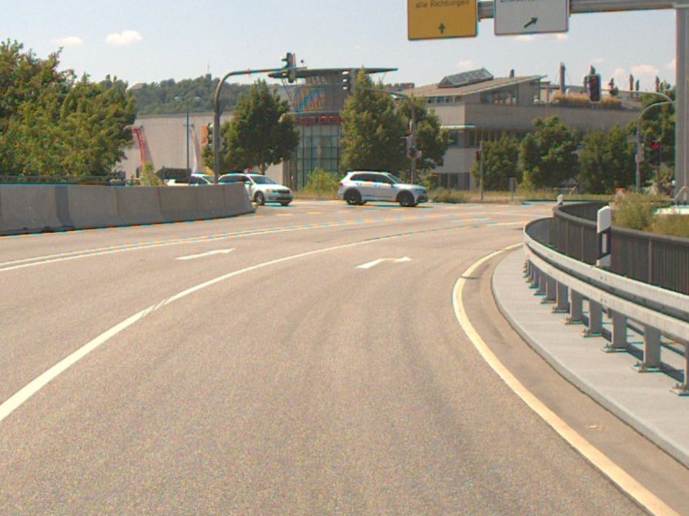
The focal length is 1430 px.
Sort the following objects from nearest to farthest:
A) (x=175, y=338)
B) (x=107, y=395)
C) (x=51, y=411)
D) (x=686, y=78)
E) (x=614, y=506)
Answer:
(x=614, y=506) < (x=51, y=411) < (x=107, y=395) < (x=175, y=338) < (x=686, y=78)

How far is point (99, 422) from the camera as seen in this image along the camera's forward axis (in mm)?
9265

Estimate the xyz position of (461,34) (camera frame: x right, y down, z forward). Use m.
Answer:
(4.27, -7.82, 52.81)

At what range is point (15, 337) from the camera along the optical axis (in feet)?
45.7

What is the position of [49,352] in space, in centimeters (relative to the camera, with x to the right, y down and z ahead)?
(-268, 83, 1288)

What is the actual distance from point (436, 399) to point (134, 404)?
92.2 inches

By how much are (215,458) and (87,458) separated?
734mm

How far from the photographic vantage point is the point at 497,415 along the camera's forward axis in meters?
10.3

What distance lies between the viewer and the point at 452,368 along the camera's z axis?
12907 mm

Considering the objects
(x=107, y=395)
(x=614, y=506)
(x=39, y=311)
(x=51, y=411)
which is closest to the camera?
(x=614, y=506)

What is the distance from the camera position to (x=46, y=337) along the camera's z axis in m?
14.0

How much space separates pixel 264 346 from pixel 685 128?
3822cm

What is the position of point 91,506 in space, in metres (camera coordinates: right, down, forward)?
(-1.22, 1.14, 6.84)

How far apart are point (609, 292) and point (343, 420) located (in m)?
4.64

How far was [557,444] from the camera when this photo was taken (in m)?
9.26

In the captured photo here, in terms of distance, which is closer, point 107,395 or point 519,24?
point 107,395

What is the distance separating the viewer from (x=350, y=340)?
14.8 meters

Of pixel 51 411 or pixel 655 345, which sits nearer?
pixel 51 411

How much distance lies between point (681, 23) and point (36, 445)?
43547 millimetres

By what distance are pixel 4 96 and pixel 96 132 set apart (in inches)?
277

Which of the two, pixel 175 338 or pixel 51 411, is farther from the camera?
pixel 175 338

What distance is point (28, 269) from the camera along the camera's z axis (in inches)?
919

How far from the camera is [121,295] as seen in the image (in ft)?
62.4
